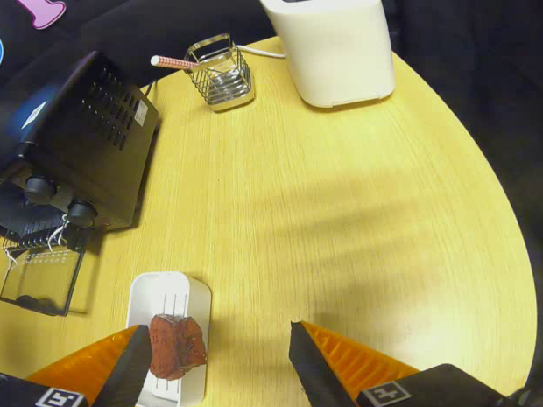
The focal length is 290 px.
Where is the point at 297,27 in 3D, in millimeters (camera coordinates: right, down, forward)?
(35, -194, 228)

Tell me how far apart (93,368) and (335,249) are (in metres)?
0.22

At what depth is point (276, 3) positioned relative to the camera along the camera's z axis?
0.781 ft

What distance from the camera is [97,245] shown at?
1.178 ft

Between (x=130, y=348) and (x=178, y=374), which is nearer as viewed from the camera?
(x=130, y=348)

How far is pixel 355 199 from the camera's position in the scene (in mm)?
279

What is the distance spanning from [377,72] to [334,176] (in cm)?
14.7

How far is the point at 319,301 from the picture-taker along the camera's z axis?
23.9cm

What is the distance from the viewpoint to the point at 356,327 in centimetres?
21.6

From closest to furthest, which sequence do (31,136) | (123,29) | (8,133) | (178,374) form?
1. (178,374)
2. (31,136)
3. (8,133)
4. (123,29)

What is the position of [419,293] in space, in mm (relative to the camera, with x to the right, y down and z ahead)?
(132, 85, 214)

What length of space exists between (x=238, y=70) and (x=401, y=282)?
0.38 metres

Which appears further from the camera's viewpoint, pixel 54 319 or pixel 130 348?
pixel 54 319

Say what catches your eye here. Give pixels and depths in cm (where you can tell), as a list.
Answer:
- white pop-up toaster (332, 38): 23.6 cm
- black toaster oven (76, 150): 26.2 cm
- small white tray (154, 296): 26.4 cm
- round wooden table (348, 238): 26.1 cm
- wire basket (221, 73)

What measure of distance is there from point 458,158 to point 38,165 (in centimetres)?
43.5

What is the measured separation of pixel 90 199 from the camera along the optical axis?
0.28 metres

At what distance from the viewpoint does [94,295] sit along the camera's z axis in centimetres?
31.3

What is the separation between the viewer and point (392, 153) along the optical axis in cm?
28.9
